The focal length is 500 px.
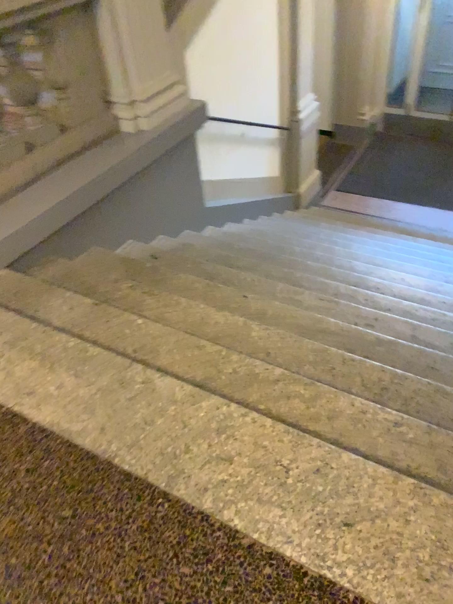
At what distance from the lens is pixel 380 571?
4.03ft

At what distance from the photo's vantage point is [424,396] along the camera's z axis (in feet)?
6.55

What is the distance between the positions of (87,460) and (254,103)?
13.1 ft

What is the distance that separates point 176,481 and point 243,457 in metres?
0.21

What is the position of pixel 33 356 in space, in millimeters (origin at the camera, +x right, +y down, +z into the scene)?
(-732, 231, 1900)

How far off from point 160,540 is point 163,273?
74.0 inches

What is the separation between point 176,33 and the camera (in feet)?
11.5

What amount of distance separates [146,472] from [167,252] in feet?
7.29

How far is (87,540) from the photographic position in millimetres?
1347

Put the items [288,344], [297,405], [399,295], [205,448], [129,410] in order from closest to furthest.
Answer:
[205,448], [129,410], [297,405], [288,344], [399,295]

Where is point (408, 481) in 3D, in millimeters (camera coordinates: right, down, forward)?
(515, 523, 1407)

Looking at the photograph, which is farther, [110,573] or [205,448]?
[205,448]

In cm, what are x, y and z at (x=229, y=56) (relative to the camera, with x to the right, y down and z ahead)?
(3, -199, 416)

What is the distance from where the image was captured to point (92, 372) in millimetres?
1813

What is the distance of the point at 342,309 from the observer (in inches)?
112

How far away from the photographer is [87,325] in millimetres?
2197

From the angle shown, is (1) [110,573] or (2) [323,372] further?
(2) [323,372]

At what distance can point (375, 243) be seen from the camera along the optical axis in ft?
15.5

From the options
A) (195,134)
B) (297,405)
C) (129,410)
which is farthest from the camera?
(195,134)

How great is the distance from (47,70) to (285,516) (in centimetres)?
272

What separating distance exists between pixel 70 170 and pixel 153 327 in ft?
4.47

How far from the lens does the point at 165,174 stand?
147 inches

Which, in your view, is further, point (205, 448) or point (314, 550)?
point (205, 448)
